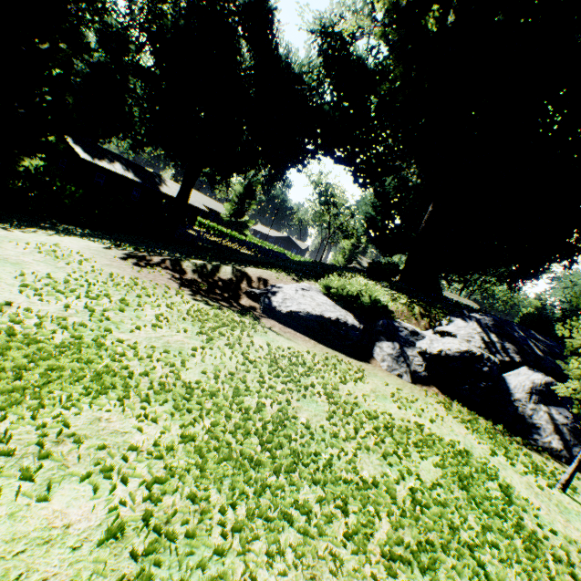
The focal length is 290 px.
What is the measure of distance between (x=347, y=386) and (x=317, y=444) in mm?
2754

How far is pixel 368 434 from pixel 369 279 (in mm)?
11727

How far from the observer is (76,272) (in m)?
6.68

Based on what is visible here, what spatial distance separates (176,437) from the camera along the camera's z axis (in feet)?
10.7

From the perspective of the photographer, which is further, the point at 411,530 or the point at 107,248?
the point at 107,248

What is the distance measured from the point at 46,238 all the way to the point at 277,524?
33.4 feet

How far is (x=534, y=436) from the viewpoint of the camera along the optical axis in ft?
26.7

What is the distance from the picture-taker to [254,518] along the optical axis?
2.65m

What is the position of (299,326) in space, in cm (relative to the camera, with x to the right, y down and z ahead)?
(30, 120, 975)

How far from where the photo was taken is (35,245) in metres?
7.49

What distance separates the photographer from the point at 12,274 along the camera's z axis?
544 centimetres

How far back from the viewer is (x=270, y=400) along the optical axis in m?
4.80

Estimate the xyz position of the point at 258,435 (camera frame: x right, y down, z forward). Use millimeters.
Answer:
(-415, 1885, 3781)

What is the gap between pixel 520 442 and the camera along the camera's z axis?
25.7 feet

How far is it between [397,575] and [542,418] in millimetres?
8302

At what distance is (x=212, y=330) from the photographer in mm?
6551

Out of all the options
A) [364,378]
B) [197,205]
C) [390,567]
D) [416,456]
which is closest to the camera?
[390,567]

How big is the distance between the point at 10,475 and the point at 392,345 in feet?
30.7

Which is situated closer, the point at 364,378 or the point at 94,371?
the point at 94,371

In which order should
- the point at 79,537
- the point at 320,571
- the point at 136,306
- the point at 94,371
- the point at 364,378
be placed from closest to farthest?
1. the point at 79,537
2. the point at 320,571
3. the point at 94,371
4. the point at 136,306
5. the point at 364,378

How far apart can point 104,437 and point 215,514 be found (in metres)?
1.33

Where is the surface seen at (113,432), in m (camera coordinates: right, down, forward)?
(-1.81, 1.46, 2.98)
